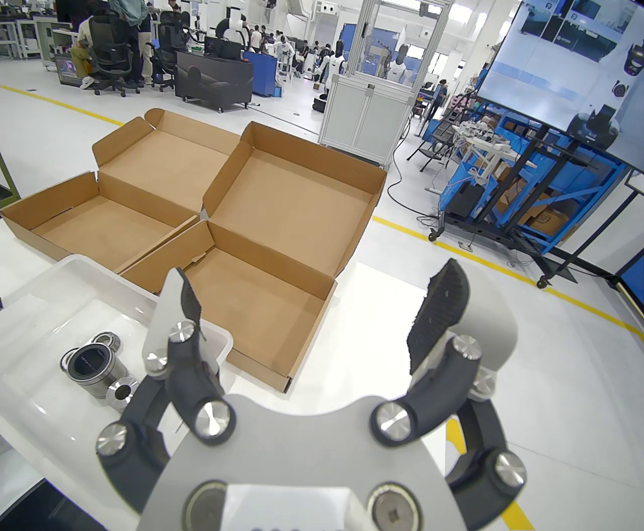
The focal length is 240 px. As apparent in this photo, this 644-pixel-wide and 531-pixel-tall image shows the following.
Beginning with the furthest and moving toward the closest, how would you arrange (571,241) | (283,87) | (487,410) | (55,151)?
(283,87) > (571,241) > (55,151) > (487,410)

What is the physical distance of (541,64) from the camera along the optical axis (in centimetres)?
129.3

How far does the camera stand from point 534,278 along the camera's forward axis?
1.909 metres

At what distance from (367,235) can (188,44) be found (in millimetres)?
3540

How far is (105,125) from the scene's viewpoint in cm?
209.8

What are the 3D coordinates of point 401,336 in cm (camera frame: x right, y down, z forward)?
(17.4, 16.2, 48.3)

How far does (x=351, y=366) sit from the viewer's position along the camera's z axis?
419 millimetres

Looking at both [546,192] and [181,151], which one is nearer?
[181,151]

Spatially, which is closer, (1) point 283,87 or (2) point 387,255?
(2) point 387,255

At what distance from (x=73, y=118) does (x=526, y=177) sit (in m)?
4.234

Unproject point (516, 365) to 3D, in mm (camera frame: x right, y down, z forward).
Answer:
(1101, 596, 1237)

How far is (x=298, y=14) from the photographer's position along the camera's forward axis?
4577 mm

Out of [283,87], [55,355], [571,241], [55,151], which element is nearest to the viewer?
[55,355]

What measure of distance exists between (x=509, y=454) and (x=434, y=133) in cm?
423.5

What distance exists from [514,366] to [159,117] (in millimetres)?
1914

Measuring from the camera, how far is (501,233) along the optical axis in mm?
2035

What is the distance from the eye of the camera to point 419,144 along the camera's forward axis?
3860 millimetres

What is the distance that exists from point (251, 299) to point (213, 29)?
4.056 metres

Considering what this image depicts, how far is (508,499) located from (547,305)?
7.762 feet

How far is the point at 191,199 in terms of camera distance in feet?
1.794

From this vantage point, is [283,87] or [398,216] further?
[283,87]

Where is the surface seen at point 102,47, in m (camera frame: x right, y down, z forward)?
(-2.378, -2.346, 2.384)

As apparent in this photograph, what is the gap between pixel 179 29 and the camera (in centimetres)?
280.4
